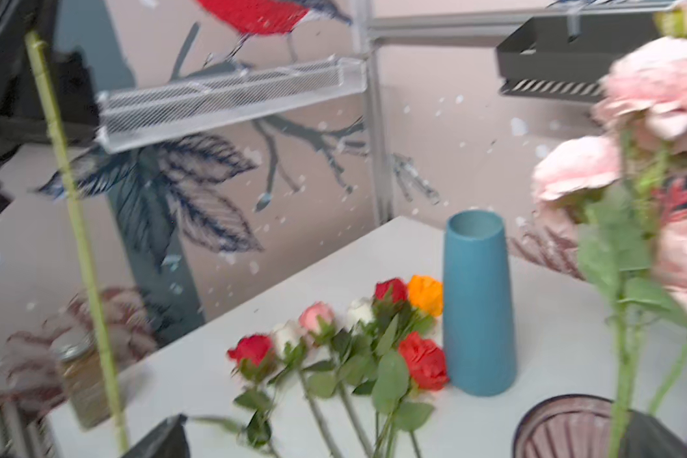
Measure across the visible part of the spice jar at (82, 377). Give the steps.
Actual span ≈ 12.2 cm
Edges: (67, 331), (98, 423)
Span in pixels = sqrt((98 - 67)^2 + (423 - 331)^2) = 97 px
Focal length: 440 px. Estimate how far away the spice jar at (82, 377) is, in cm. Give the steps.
Distance = focal length * actual span / span in pixels = 440 * 12.2 / 97 = 55.3 cm
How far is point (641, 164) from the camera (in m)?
0.26
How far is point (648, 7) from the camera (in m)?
0.56
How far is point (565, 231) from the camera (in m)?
0.33
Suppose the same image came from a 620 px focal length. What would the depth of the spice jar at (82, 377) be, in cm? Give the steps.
Distance = focal length * actual span / span in pixels = 620 * 12.2 / 97 = 78.0 cm
